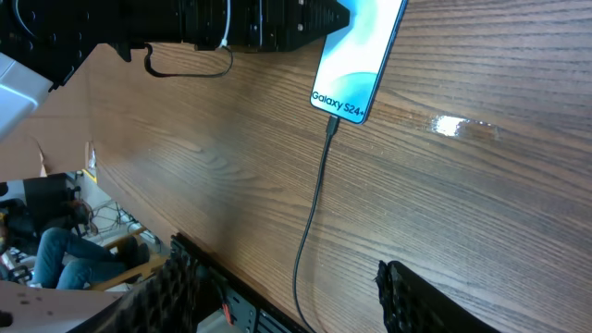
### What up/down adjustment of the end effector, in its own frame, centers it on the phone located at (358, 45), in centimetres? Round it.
up 5 cm

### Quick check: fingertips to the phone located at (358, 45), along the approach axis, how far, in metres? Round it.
~0.27 m

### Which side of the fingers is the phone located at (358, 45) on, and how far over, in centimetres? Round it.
right 7 cm

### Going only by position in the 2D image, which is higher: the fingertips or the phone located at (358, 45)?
the phone located at (358, 45)

